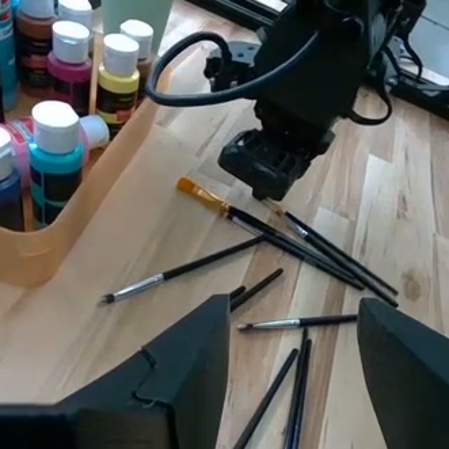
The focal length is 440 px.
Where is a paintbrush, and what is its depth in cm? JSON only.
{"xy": [233, 215], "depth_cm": 40.3}
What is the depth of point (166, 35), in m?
0.599
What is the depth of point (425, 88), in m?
0.704
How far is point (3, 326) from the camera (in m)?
0.276
